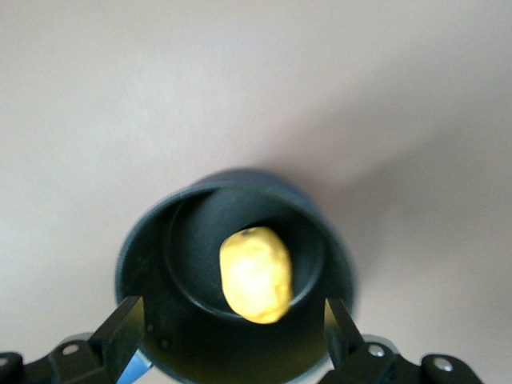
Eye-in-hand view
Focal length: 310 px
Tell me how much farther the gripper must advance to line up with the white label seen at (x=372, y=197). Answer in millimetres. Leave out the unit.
Not in this picture
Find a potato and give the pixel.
(x=256, y=274)
